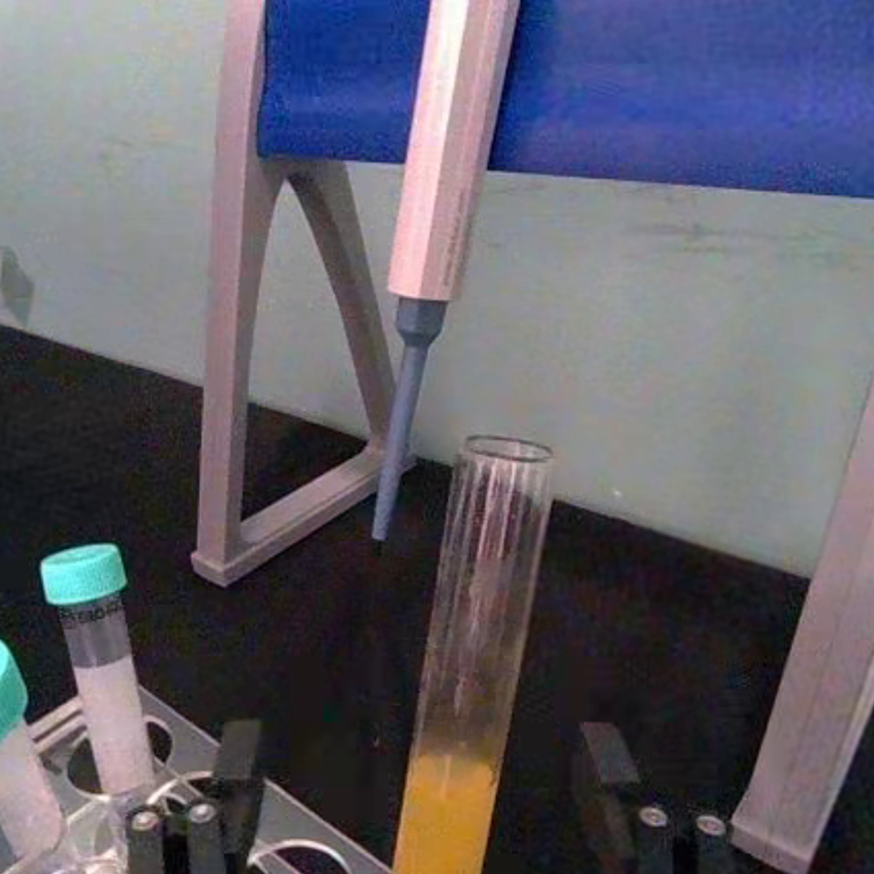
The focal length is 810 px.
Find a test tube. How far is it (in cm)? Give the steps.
Location: (500, 496)
Edges: (425, 669), (514, 684)
Span in the image = √((514 - 425)² + (684 - 669)²) = 90 px
Actual span ≈ 1.6 cm
Depth = focal length · actual span / span in the image = 810 · 1.6 / 90 = 14.4 cm
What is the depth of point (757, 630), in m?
0.37
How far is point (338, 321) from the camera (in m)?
0.54
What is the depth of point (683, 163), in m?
0.24
